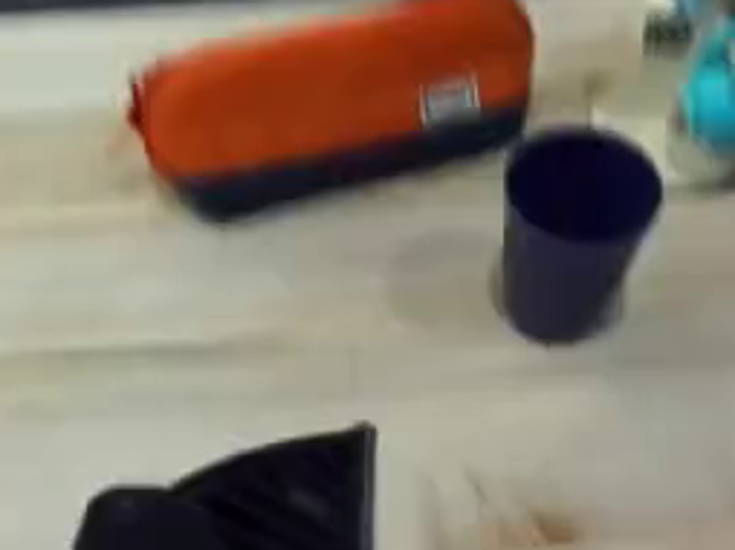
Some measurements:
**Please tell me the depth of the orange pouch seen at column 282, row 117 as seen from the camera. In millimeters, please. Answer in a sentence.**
The range from the camera to the orange pouch seen at column 282, row 117 is 579mm.

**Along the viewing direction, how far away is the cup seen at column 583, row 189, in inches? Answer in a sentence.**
From the lens, the cup seen at column 583, row 189 is about 21.4in away.

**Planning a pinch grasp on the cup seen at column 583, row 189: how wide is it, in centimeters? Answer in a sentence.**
The cup seen at column 583, row 189 has a width of 6.2cm.

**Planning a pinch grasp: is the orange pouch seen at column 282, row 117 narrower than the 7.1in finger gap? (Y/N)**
Y

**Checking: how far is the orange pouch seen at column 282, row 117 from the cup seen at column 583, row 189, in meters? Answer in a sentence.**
Measured point to point, the orange pouch seen at column 282, row 117 and the cup seen at column 583, row 189 are 0.168m apart.

